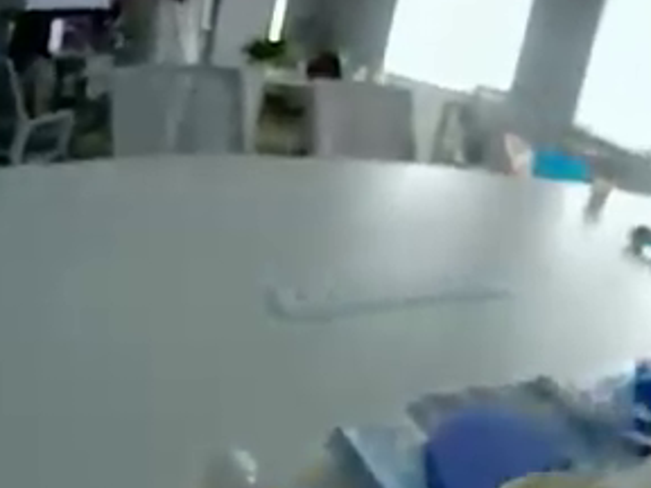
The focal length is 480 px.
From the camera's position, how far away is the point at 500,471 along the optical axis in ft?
0.919

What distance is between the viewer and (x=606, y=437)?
31.2 centimetres

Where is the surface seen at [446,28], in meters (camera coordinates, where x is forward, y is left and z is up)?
(3.597, -0.930, 1.806)

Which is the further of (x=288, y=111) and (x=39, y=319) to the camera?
(x=288, y=111)

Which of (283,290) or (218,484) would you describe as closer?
(218,484)

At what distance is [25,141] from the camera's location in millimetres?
2050

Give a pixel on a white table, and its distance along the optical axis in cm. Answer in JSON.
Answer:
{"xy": [120, 312], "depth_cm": 42.3}

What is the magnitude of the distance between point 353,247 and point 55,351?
0.398 meters

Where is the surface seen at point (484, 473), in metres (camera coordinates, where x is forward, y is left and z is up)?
(0.278, -0.103, -0.150)

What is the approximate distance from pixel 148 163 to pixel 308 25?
18.183ft

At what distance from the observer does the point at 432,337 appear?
1.497ft

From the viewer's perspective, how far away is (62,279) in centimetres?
46.2

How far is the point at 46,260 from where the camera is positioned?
49.2 centimetres

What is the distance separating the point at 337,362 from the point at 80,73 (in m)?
3.018

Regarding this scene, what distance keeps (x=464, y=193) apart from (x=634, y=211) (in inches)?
27.50

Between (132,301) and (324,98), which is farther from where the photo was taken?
(324,98)

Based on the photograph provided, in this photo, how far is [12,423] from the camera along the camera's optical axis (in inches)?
10.78

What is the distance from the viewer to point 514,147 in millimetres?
1760
